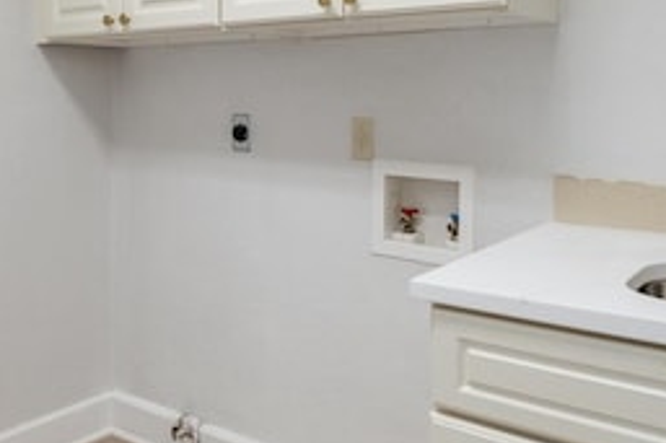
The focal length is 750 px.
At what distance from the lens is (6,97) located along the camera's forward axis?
2.38 meters

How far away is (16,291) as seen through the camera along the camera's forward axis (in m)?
2.52

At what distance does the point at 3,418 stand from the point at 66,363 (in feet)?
0.85

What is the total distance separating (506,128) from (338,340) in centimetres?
79

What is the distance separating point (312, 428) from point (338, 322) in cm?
34

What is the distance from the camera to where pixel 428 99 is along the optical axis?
1.95 m

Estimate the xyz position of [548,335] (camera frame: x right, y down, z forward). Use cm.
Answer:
(33, 17, 120)

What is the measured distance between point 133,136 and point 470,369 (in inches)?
68.7

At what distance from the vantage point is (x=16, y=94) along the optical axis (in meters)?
2.41

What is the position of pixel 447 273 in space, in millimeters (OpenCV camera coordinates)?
(197, 82, 1344)

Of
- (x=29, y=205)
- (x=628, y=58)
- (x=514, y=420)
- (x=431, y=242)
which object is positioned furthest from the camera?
(x=29, y=205)

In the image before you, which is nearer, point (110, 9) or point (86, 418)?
point (110, 9)

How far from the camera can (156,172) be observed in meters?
2.61

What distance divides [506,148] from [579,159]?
0.58 ft

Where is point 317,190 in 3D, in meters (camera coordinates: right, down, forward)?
(-0.05, -0.10, 2.20)

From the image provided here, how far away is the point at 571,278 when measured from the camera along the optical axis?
4.30 ft

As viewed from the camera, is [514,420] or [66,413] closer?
[514,420]

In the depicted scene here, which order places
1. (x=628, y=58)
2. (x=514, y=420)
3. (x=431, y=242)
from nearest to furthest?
(x=514, y=420) → (x=628, y=58) → (x=431, y=242)

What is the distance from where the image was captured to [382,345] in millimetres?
2137

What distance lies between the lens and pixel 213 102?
2402 mm

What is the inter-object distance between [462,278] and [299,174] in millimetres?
1006

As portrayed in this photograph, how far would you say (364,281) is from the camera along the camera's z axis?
7.04 feet
